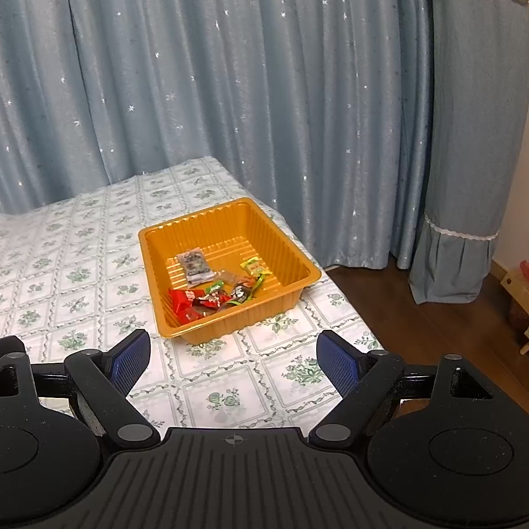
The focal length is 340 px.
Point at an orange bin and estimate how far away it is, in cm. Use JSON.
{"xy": [233, 232], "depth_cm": 63.4}
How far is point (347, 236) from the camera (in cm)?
152.8
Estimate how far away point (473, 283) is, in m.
1.250
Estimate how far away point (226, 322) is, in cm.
42.4
